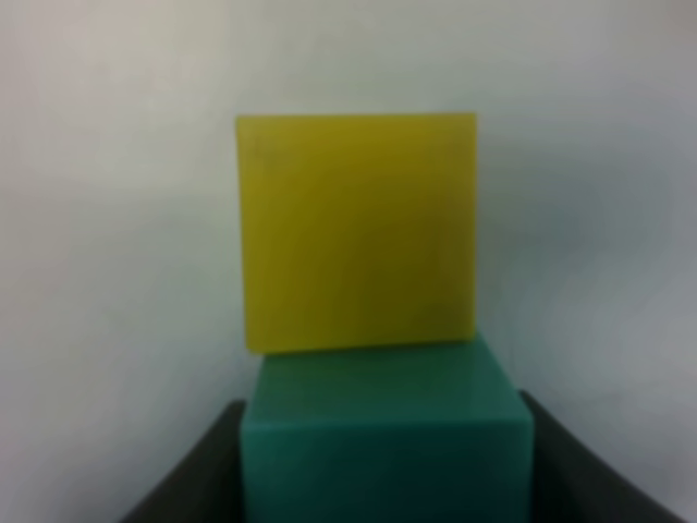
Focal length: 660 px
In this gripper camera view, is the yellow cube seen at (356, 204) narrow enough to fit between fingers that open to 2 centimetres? no
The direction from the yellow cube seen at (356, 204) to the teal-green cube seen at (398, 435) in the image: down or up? down
